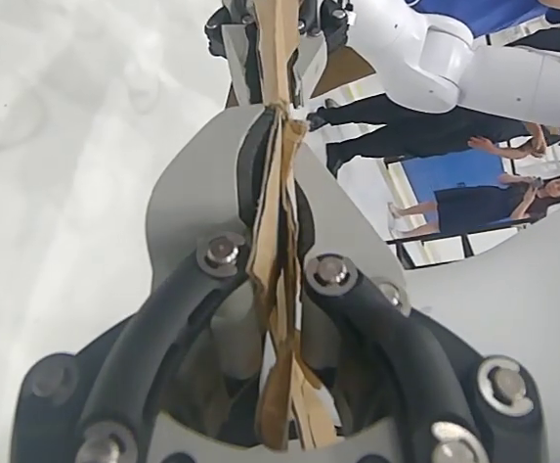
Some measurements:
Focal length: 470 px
From where the picture was taken, pixel (330, 248) is about 9.8 centimetres away.
Depth-wise, of the cardboard at (279, 251) and pixel (365, 400), the nearer is pixel (365, 400).
The distance from the camera to pixel (232, 46) is 25.3 centimetres.
Out of pixel (321, 273) and pixel (441, 294), closest to the camera is pixel (321, 273).
The image puts pixel (347, 251) at a depth of 9.9 centimetres.
Pixel (62, 236) is at a depth of 38.6 centimetres.
